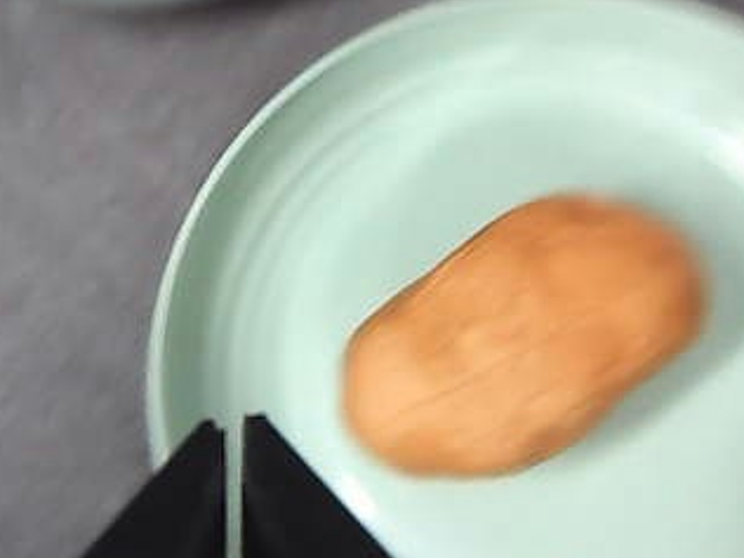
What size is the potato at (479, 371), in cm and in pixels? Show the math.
True size: about 8.7 cm
Edges: (374, 451), (672, 228)
Size in the image = sqrt((672 - 374)^2 + (451 - 228)^2) = 372 px
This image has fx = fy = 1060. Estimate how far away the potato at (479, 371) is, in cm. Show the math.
Distance = focal length * true size / size in the image = 1060 * 8.7 / 372 = 24.8 cm
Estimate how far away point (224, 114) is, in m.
0.346
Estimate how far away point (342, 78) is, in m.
0.311
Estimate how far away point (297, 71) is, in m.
0.342
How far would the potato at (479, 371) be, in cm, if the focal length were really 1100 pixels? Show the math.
Distance = focal length * true size / size in the image = 1100 * 8.7 / 372 = 25.7 cm
